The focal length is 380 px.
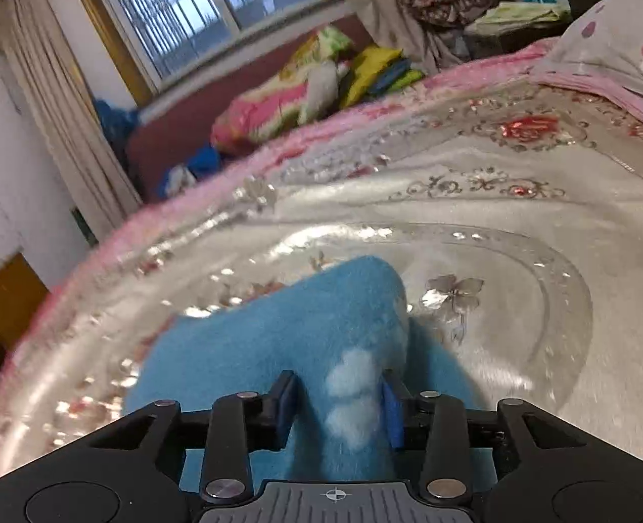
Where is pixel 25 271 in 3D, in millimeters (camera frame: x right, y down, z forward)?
(-1376, 22, 1350)

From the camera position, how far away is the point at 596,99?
463mm

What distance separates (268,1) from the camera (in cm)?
205.5

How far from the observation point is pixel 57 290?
1132 mm

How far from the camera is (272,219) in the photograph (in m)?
0.580

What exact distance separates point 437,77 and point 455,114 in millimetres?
456

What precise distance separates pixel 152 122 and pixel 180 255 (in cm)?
199.0

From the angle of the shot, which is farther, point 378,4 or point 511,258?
point 378,4

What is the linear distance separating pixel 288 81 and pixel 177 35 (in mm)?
1241

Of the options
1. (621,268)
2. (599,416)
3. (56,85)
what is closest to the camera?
(599,416)

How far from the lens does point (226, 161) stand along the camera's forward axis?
1.859 metres

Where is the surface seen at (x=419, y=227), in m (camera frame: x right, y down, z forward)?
(0.106, -0.037, 0.397)

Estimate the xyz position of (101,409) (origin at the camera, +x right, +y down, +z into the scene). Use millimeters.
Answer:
(-277, 178, 385)

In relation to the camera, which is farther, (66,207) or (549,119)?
(66,207)

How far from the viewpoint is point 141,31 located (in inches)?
86.02

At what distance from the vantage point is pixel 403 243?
38.7 cm

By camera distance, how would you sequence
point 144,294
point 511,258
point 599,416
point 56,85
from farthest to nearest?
point 56,85, point 144,294, point 511,258, point 599,416

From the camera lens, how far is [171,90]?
7.293 ft

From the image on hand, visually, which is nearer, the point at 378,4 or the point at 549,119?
the point at 549,119

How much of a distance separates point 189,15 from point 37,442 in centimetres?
272.4

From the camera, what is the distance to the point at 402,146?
611 mm

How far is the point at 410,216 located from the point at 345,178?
0.191m

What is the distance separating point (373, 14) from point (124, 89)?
1726 millimetres
